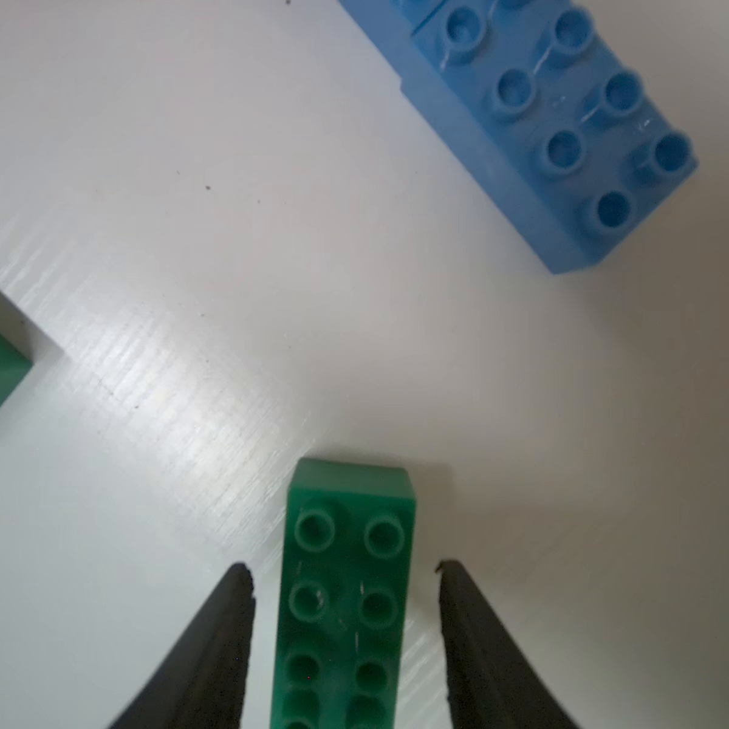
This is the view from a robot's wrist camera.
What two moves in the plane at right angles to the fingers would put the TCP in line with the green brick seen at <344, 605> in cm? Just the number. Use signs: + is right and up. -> 0.1, -0.3
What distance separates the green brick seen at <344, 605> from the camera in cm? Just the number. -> 9.5
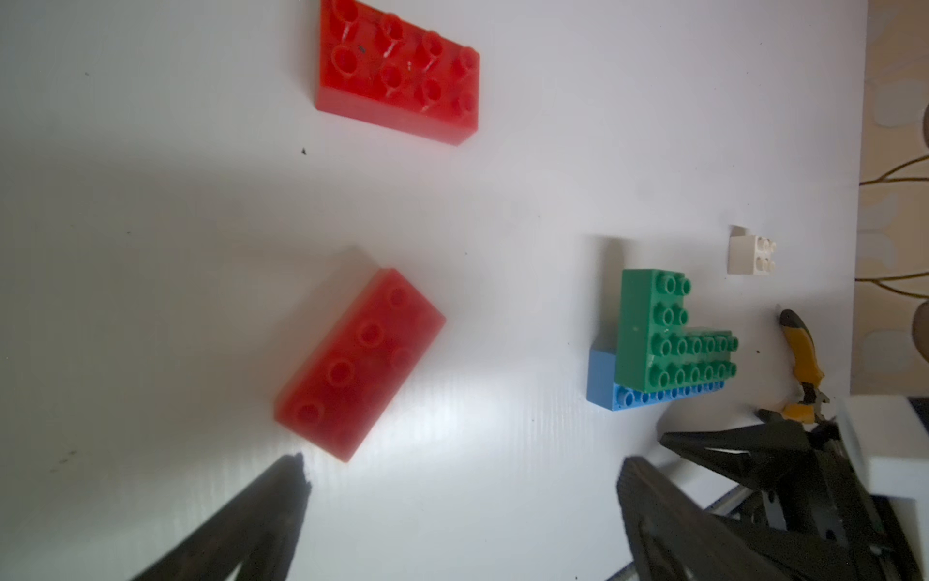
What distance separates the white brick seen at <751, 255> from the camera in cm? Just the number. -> 27.6
